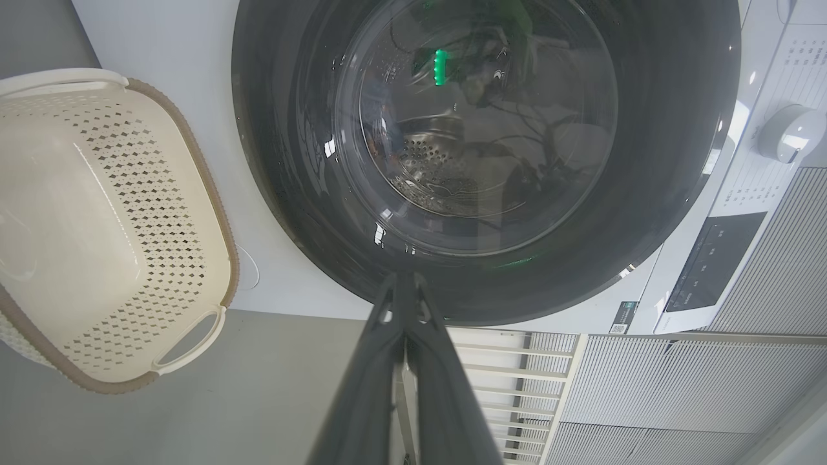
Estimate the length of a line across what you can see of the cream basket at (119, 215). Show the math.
Actual size ≈ 30.3 cm
Opposite edges: (119, 75), (119, 392)
Apparent size = 392 - 75 = 317 px
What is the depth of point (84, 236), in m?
0.38
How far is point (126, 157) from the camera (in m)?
0.38
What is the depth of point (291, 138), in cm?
33.4
